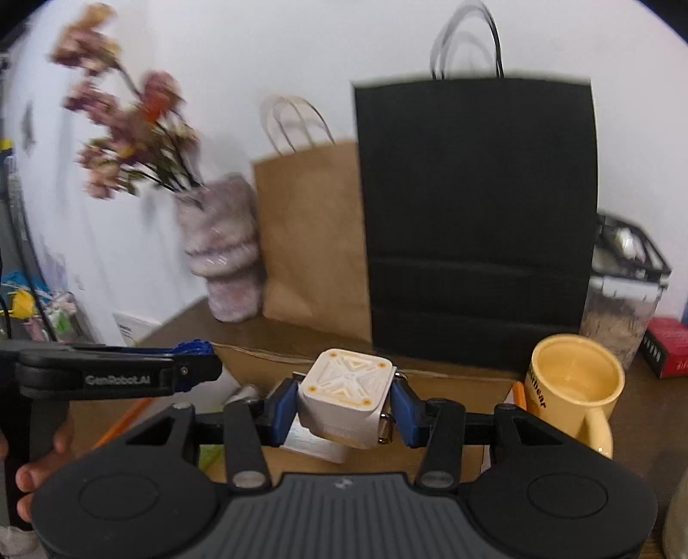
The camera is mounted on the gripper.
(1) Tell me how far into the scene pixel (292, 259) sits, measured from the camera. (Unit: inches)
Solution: 18.5 inches
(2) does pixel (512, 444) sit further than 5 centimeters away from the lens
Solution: Yep
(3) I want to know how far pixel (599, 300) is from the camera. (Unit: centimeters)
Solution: 26.9 centimeters
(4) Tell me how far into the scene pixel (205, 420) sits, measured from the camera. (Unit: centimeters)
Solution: 8.7 centimeters
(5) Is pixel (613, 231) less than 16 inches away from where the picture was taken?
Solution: Yep
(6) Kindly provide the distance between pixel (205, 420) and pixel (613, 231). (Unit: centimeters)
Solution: 39.7 centimeters
